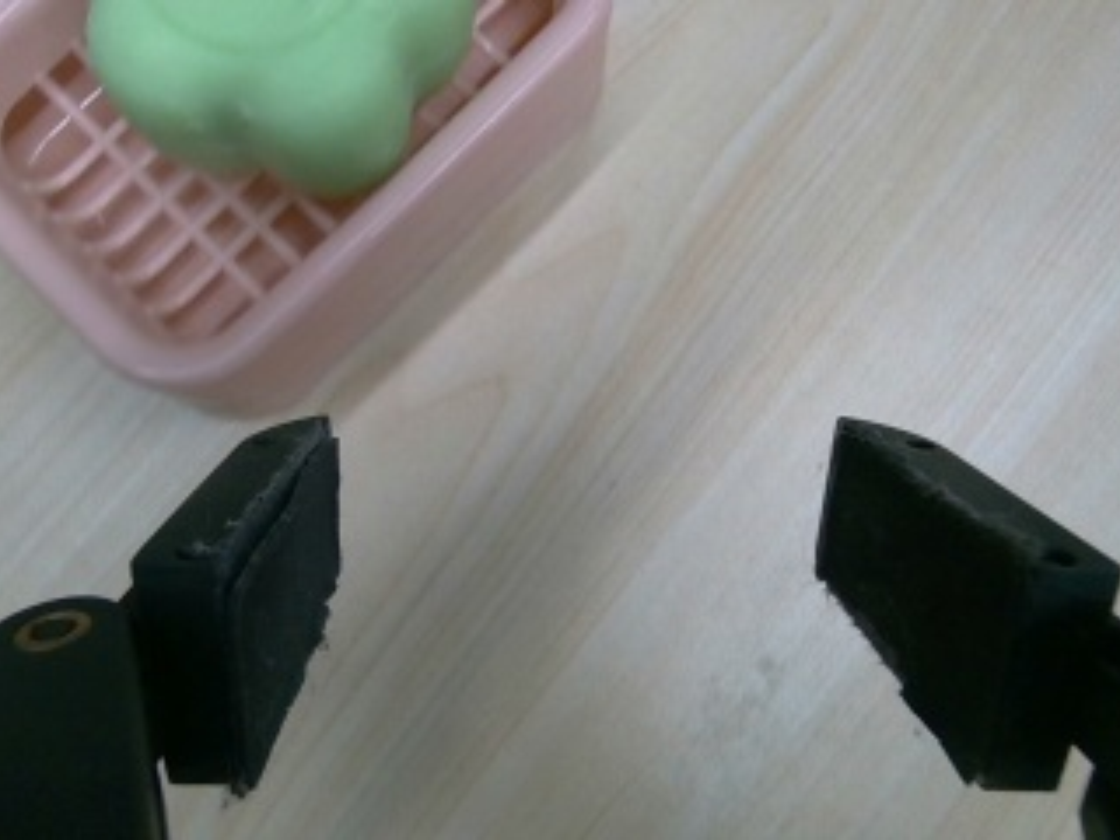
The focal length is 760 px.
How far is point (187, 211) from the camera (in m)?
0.154
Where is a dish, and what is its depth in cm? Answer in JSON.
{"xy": [246, 334], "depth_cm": 13.2}
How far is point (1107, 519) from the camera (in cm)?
16.4
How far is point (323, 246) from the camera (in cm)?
13.4
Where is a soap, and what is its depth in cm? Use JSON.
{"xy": [281, 78], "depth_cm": 11.7}
